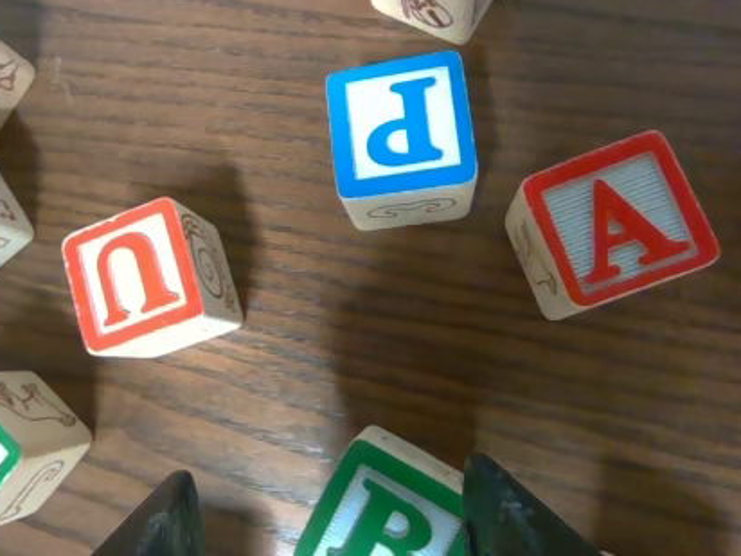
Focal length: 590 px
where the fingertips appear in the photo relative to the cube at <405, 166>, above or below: Below.
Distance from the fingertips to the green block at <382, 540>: 2.8 cm.
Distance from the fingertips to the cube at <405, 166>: 7.3 cm.
